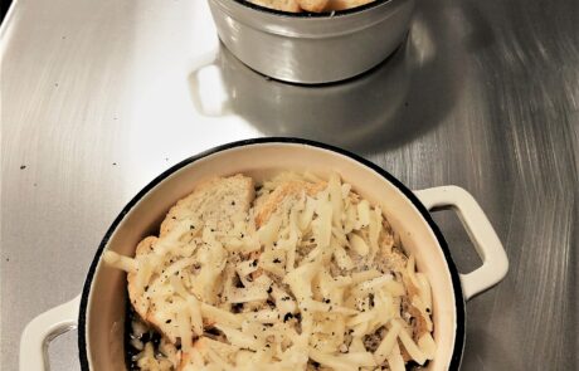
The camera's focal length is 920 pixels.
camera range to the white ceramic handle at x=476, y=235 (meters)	0.347
